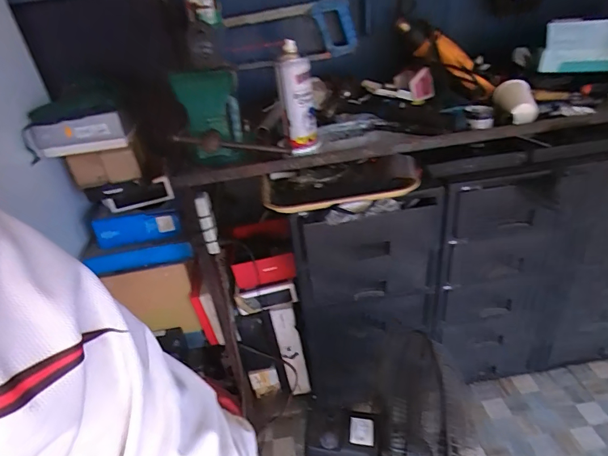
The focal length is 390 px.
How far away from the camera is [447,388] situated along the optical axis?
797 millimetres

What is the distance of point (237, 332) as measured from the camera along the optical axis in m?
1.116

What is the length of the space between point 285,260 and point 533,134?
2.094 ft

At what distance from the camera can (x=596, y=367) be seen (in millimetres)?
1259

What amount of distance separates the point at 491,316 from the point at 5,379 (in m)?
1.174

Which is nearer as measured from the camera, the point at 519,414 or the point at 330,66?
the point at 330,66

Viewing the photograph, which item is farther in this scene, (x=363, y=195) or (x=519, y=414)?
(x=519, y=414)

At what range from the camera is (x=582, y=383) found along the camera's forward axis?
122.5 centimetres

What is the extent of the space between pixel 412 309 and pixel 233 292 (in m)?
0.487

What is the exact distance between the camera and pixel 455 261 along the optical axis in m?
0.992

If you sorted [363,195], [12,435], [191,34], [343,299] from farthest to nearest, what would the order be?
1. [343,299]
2. [363,195]
3. [191,34]
4. [12,435]

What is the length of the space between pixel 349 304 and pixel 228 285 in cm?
33.3

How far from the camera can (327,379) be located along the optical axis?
1247 mm

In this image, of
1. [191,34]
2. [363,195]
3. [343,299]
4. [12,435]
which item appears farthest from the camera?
[343,299]

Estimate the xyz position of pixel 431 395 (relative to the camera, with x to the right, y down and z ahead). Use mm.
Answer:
(259, 341, 804)

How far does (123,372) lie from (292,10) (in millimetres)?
982

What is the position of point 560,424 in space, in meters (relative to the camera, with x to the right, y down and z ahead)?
(0.732, 0.562, 1.128)

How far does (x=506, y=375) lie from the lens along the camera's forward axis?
49.78 inches

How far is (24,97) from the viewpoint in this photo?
0.915 meters

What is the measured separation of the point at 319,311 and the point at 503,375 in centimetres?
67.1

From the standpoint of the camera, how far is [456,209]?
0.906 meters

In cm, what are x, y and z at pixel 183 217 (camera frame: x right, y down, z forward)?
(-33.5, -2.9, 109.8)

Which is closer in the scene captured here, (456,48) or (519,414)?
(456,48)
